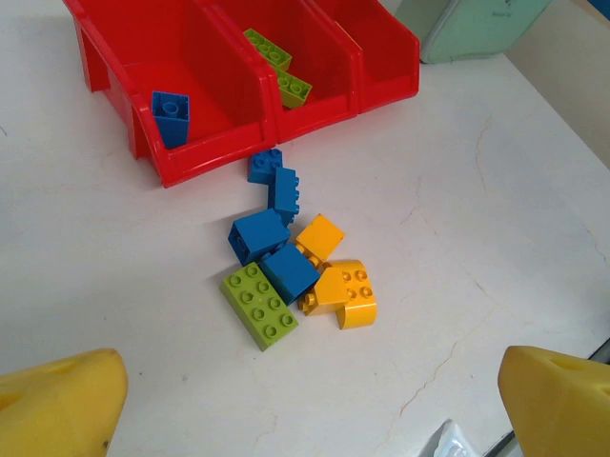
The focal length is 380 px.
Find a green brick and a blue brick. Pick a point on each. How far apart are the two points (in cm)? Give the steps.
Green brick: at (246, 289), depth ≈ 29.4 cm
Blue brick: at (259, 233), depth ≈ 31.0 cm
Difference across the image ≈ 4.5 cm
Depth difference = 31.0 − 29.4 = 1.6 cm
Distance = √(difference across the image² + depth difference²) = √(4.5² + 1.6²) = 4.8 cm
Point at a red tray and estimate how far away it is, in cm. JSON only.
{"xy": [143, 47], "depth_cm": 38.5}
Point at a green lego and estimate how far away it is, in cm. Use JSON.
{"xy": [295, 90], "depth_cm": 42.9}
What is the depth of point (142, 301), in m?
0.28
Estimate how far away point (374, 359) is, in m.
0.32
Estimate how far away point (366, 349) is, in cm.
32.5
